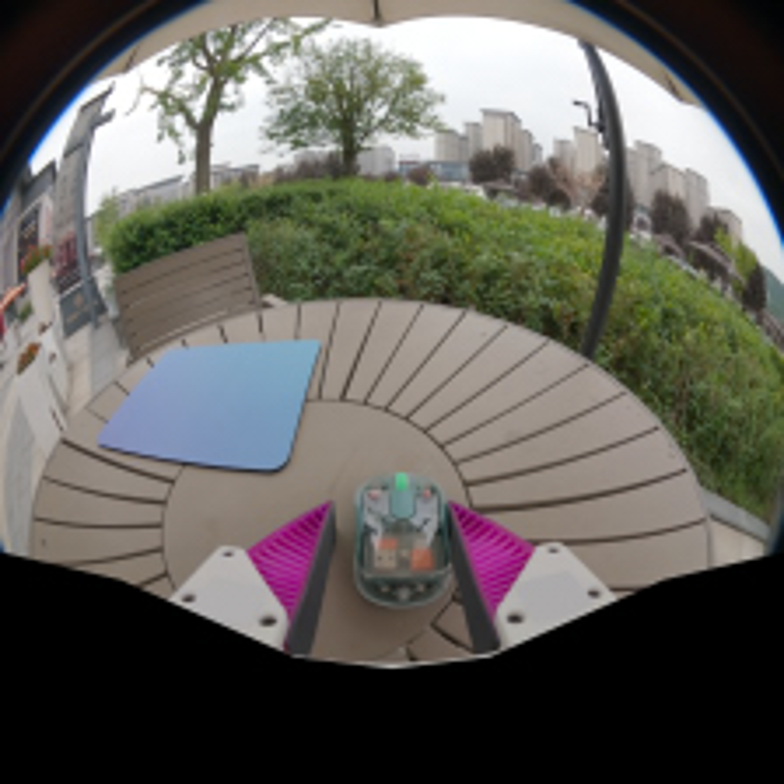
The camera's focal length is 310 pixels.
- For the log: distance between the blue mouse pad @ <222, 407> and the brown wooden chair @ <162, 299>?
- Looks like 0.719 m.
